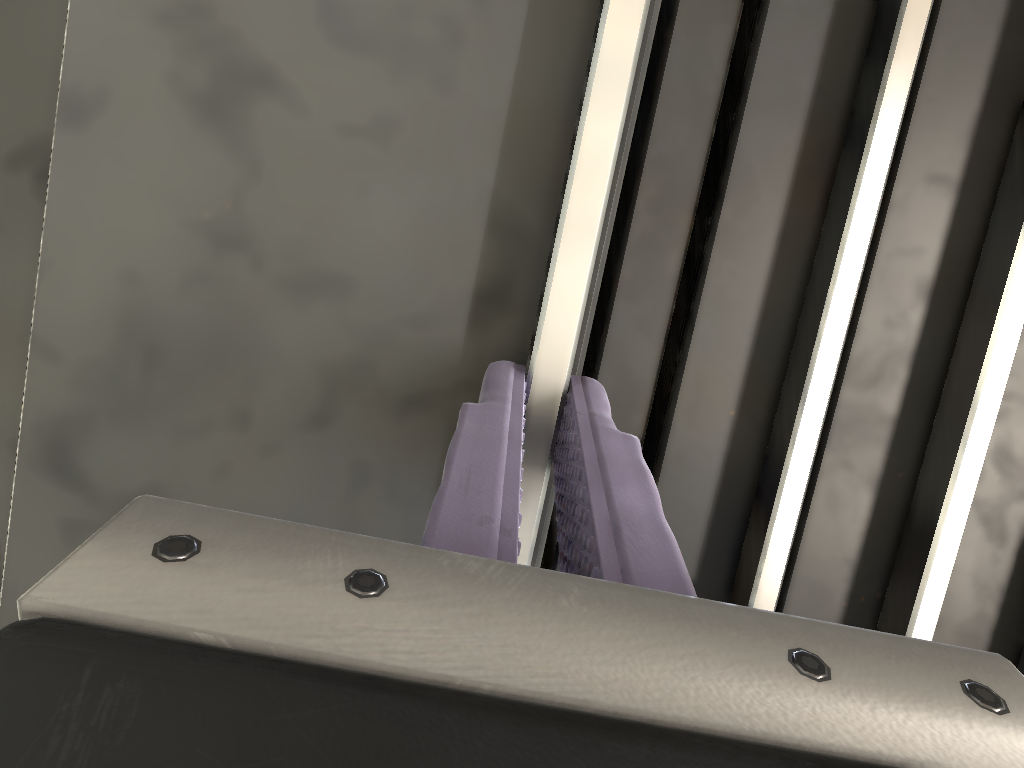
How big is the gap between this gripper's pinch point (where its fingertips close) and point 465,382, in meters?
0.025

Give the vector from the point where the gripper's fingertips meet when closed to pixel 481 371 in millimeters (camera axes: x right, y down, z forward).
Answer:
(-18, -10, 5)

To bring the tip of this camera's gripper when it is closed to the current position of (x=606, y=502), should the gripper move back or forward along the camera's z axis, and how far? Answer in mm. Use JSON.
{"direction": "back", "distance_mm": 70}

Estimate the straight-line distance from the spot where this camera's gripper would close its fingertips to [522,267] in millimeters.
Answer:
43

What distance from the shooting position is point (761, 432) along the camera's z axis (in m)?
0.272

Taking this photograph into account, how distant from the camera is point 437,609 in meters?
0.065

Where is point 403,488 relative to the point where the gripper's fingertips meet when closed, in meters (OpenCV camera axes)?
(-0.043, 0.027, 0.009)

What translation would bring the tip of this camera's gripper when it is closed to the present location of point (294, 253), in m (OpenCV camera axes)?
(-0.075, -0.047, 0.001)

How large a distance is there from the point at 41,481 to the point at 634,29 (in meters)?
0.223

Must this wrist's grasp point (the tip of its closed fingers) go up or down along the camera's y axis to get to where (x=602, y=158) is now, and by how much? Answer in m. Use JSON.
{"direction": "up", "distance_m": 0.067}

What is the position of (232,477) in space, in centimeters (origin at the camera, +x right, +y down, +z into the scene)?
(-8.9, 3.0, 19.3)

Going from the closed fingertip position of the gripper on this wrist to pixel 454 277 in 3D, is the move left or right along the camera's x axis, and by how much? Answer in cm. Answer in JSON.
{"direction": "left", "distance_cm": 2.6}

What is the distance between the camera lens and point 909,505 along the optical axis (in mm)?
276

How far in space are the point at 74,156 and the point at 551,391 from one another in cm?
15.9

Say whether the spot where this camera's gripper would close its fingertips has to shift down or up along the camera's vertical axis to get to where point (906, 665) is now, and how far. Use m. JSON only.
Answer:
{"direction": "down", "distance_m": 0.027}

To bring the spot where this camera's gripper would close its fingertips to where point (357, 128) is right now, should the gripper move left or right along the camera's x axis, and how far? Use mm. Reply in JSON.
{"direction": "left", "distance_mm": 55}

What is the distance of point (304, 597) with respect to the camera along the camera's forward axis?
0.063 metres

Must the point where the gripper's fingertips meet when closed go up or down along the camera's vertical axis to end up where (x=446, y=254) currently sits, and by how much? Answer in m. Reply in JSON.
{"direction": "up", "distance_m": 0.046}

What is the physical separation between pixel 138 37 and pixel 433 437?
0.482 ft

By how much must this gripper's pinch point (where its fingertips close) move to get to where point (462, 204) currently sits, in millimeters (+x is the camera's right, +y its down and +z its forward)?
(-23, -61, 0)
